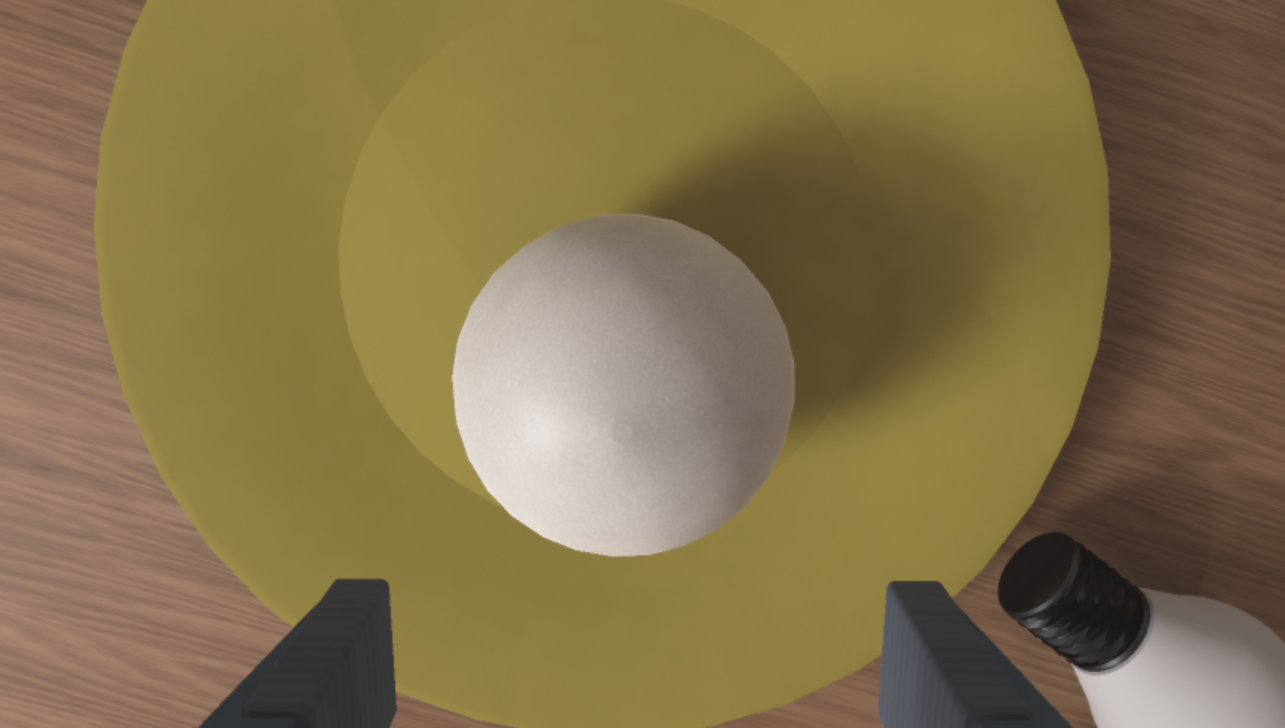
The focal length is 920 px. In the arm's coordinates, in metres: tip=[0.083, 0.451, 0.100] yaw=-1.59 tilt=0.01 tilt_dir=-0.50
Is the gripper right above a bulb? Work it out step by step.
Bulb: pixel (1144, 643)
Spot straight below the gripper: (637, 515)
Error right in the image ≈ 0.123 m
Error up in the image ≈ -0.047 m
Image right, in the arm's axes = (cos(yaw), sin(yaw)) = (cos(-1.59), sin(-1.59)) = (-0.019, -1.000)
Image up, in the arm's axes = (-sin(yaw), cos(yaw)) = (1.000, -0.019)
Move = error right * image right + error up * image up = 0.123 * (-0.019, -1.000) + (-0.047) * (1.000, -0.019) = (-0.049, -0.122) m
Goal = tip + move = (0.083, 0.451) + (-0.049, -0.122) = (0.034, 0.329) m
Length of the move = sqrt((-0.049)^2 + (-0.122)^2) = 0.131 m
Lined up (within 0.02 m)? 0.131 >= 0.02, so no
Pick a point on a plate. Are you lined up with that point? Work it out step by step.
Plate: pixel (499, 125)
Spot straight below the gripper: (637, 515)
Error right in the image ≈ -0.034 m
Error up in the image ≈ 0.074 m
Image right, in the arm's axes = (cos(yaw), sin(yaw)) = (cos(-1.59), sin(-1.59)) = (-0.019, -1.000)
Image up, in the arm's axes = (-sin(yaw), cos(yaw)) = (1.000, -0.019)
Move = error right * image right + error up * image up = -0.034 * (-0.019, -1.000) + 0.074 * (1.000, -0.019) = (0.075, 0.033) m
Goal = tip + move = (0.083, 0.451) + (0.075, 0.033) = (0.158, 0.484) m
Length of the move = sqrt(0.075^2 + 0.033^2) = 0.082 m
Lined up (within 0.02 m)? 0.082 >= 0.02, so no
